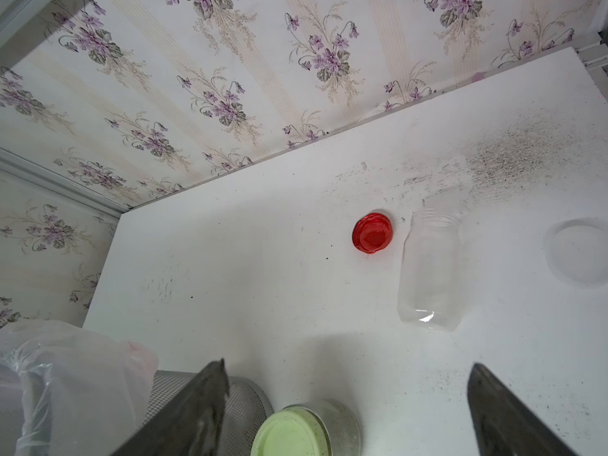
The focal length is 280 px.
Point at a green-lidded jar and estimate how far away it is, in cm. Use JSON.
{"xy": [300, 437], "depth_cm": 27.1}
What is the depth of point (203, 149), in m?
0.658
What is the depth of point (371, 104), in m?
0.565
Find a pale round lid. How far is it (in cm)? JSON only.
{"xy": [585, 252], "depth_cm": 32.1}
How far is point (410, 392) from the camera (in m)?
0.338
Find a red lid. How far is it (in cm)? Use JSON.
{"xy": [372, 233], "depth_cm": 44.2}
